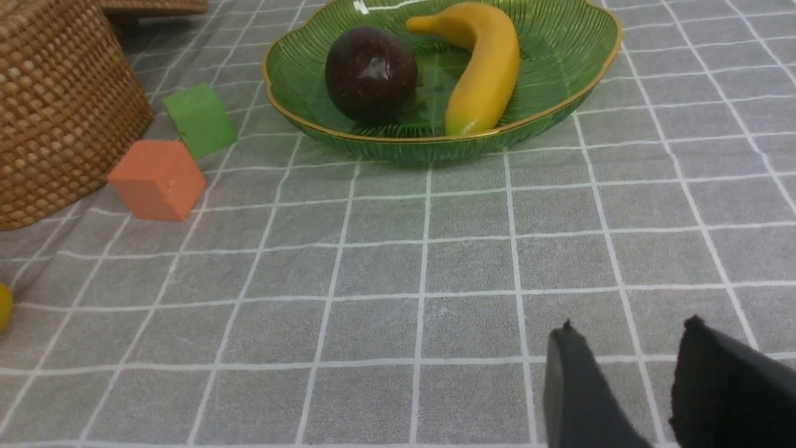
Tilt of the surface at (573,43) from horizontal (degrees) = 50
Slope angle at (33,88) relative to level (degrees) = 84
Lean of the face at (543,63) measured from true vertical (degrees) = 79
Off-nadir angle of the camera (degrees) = 48
